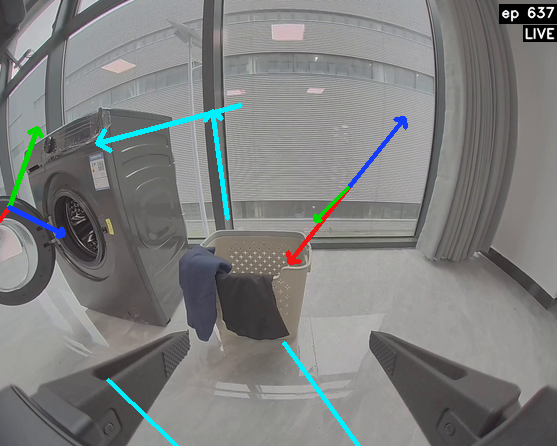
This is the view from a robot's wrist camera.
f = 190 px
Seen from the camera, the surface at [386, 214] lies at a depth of 132.7cm.
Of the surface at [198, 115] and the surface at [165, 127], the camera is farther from the surface at [198, 115].
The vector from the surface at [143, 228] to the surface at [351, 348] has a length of 86.9cm.
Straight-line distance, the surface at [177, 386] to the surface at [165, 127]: 97.6cm.
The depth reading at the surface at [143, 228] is 59.4cm.
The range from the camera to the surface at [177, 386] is 45.9cm.
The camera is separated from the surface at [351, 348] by 61.3cm.
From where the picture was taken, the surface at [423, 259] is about 115.9cm away.
